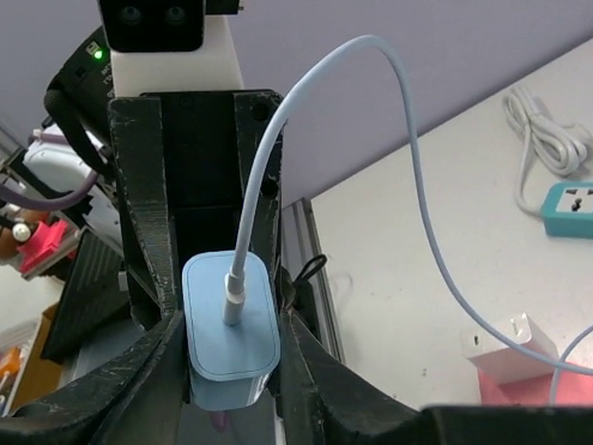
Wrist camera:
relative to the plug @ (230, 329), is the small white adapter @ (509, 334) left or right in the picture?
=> right
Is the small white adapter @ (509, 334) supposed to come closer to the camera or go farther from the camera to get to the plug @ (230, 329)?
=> closer
